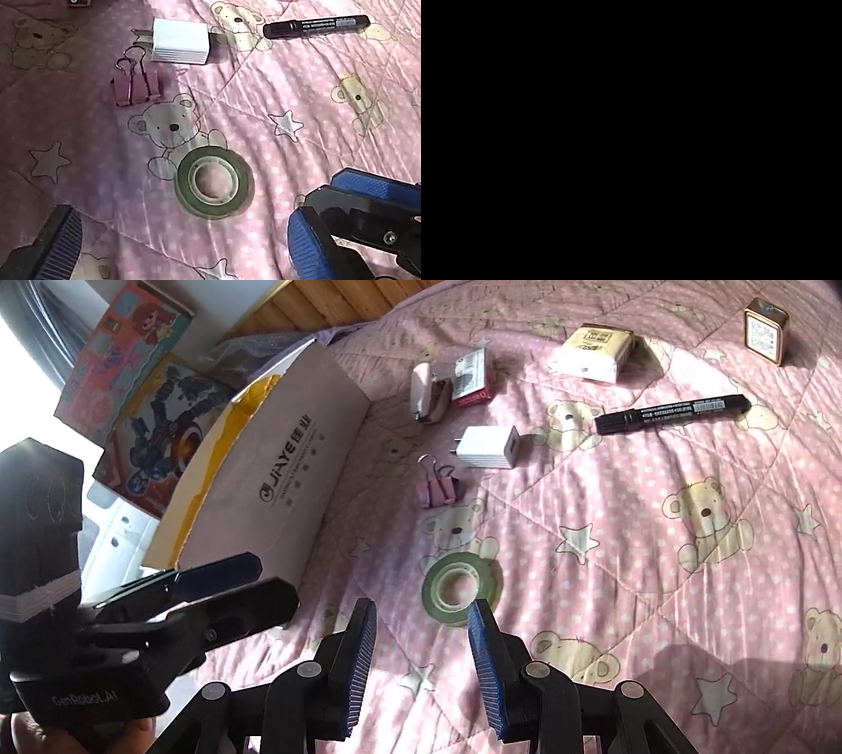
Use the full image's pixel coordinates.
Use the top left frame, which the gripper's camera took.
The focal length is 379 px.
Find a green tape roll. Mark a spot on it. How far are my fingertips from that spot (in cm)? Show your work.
Where the fingertips would meet: pixel (183, 211), depth: about 13.1 cm
Green tape roll: pixel (214, 181), depth: about 24.7 cm
Forward = object depth - fingertip depth = 24.7 - 13.1 = 11.6 cm
Right of the fingertips: about 2.0 cm
Down from the fingertips: about 1.1 cm
Straight-line distance = sqrt(forward^2 + right^2 + down^2) = sqrt(11.6^2 + 2.0^2 + 1.1^2) = 11.8 cm
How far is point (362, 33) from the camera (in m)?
0.374
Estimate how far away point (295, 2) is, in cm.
36.6
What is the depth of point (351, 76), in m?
0.329
